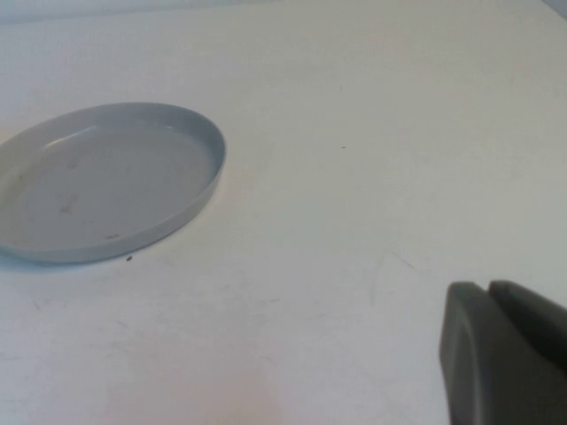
Question: Range to the spot at (64, 87)? Roughly is fine.
Answer: 0.54 m

Question: Range to the spot at (376, 373)? Roughly is fine.
Answer: 0.27 m

Question: Range to the spot at (270, 266)? Roughly is fine.
Answer: 0.34 m

